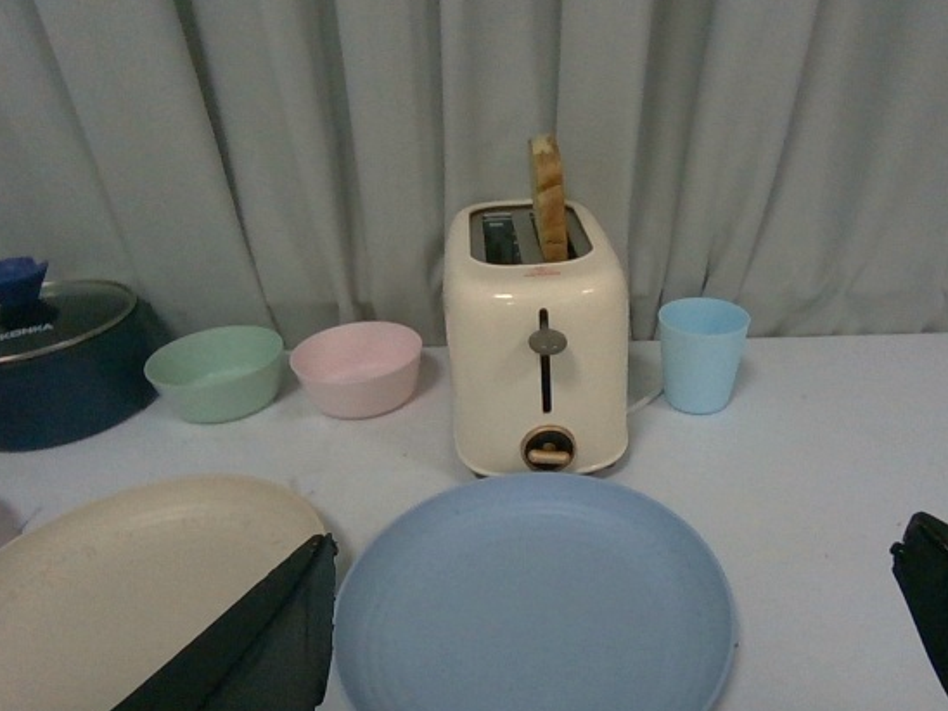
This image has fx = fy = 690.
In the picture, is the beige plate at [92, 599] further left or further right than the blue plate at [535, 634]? left
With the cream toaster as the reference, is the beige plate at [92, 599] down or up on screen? down
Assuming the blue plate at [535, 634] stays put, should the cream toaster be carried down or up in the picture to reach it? down
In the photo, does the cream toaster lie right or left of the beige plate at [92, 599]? right
